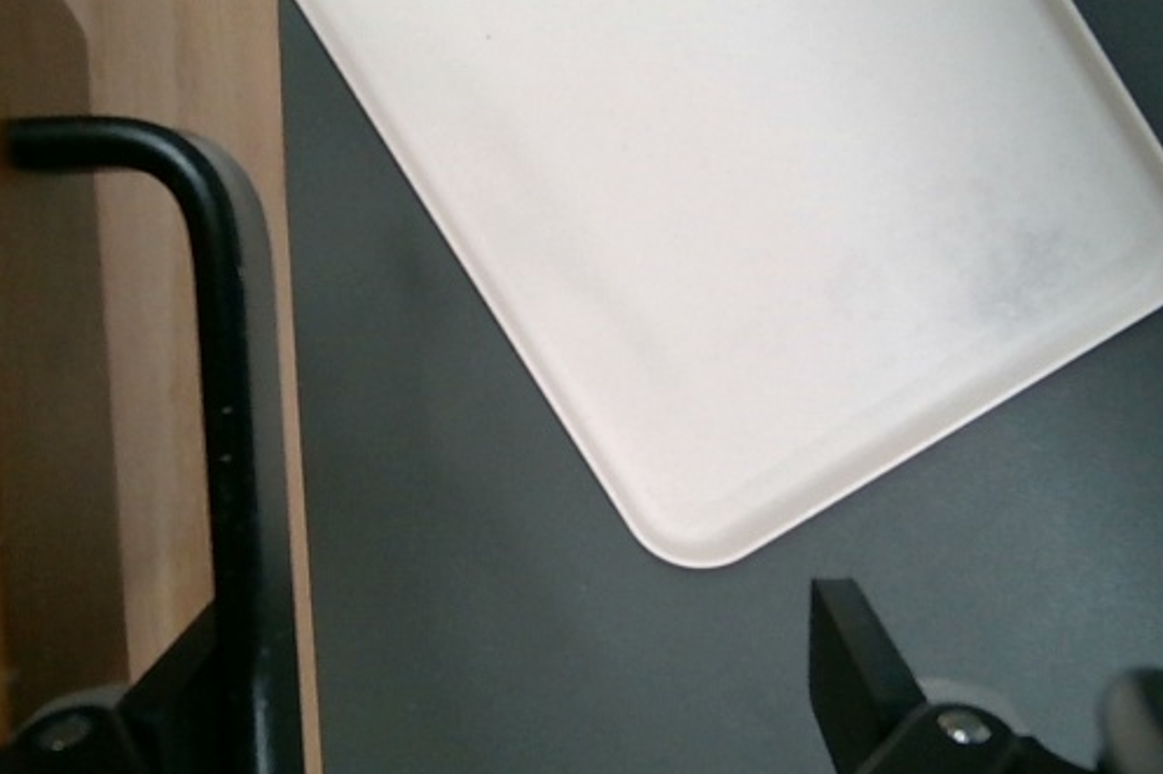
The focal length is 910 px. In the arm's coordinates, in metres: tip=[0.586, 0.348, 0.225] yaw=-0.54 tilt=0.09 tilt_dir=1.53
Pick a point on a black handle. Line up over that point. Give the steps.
Black handle: pixel (232, 499)
Spot straight below the gripper: (597, 382)
Gap right in the picture ≈ -0.037 m
Gap up in the picture ≈ 0.026 m, after correcting for the viewing angle (in raw pixels, the point is below the landing spot)
Picture right, in the arm's axes = (cos(yaw), sin(yaw)) = (cos(-0.54), sin(-0.54)) = (0.858, -0.514)
Picture up, in the arm's axes = (-sin(yaw), cos(yaw)) = (0.514, 0.858)
Move = gap right × picture right + gap up × picture up = -0.037 × (0.858, -0.514) + 0.026 × (0.514, 0.858) = (-0.018, 0.041) m
Target = tip + move = (0.586, 0.348) + (-0.018, 0.041) = (0.568, 0.389) m
Distance to move = √((-0.018)² + 0.041²) = 0.045 m
Already lined up (within 0.02 m)? 0.045 ≥ 0.02, so no
